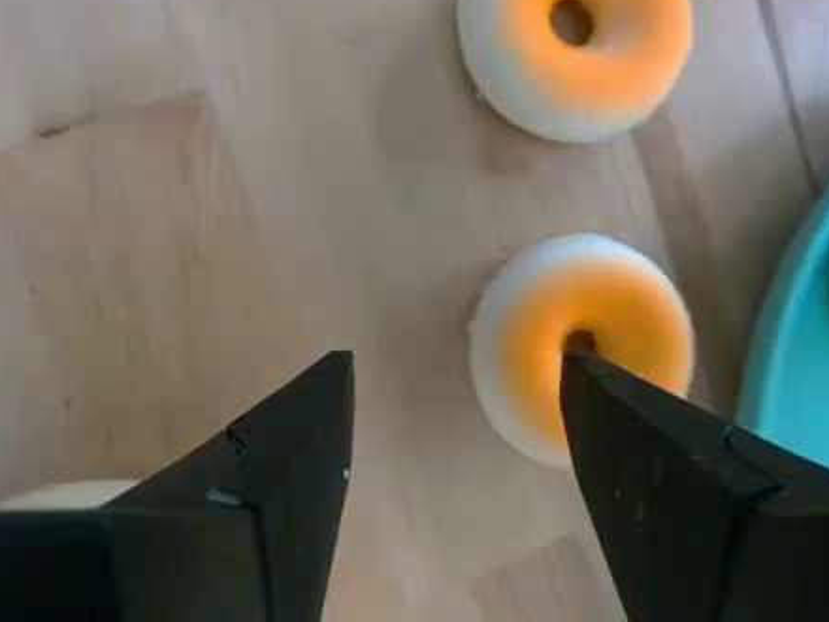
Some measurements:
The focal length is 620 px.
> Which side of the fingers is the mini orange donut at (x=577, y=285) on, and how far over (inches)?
0.9in right.
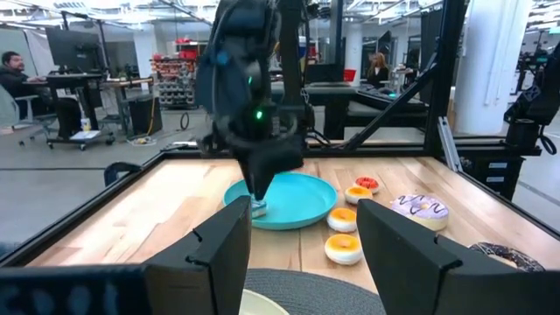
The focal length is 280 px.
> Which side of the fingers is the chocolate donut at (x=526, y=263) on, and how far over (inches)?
9.9in right.
